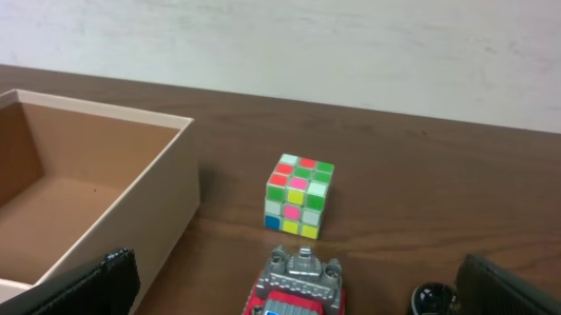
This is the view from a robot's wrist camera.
(1) To point the jaws dead-on at the toy at (x=294, y=307), how much should they move horizontally and vertically in the gripper frame?
Solution: Slide 0.001 m right and 0.079 m down.
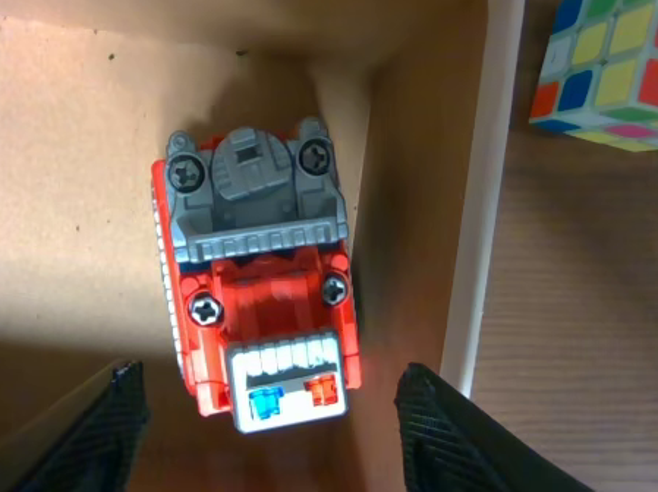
(2) To point the jaws dead-on at the toy at (x=249, y=205), how much should they move horizontally and vertically in the gripper frame?
Solution: Slide 0.005 m left and 0.016 m up.
